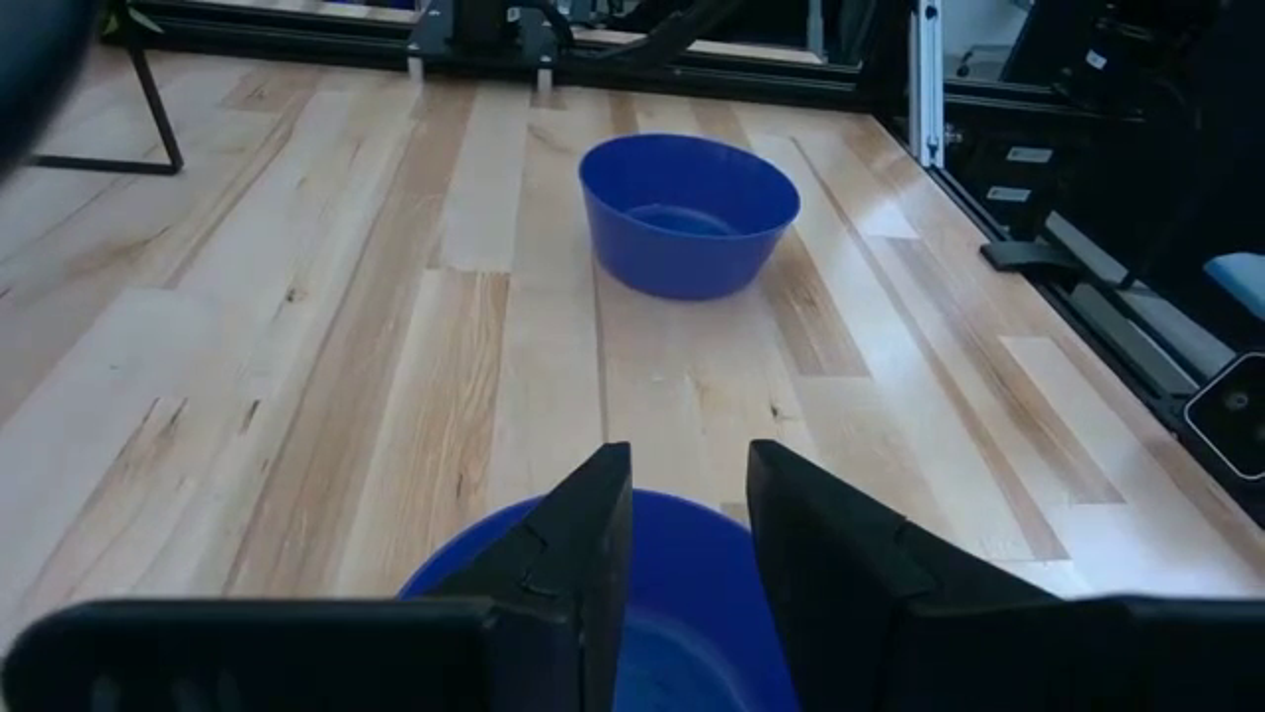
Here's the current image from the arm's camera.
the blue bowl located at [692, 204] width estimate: 11 cm
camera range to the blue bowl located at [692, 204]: 40 cm
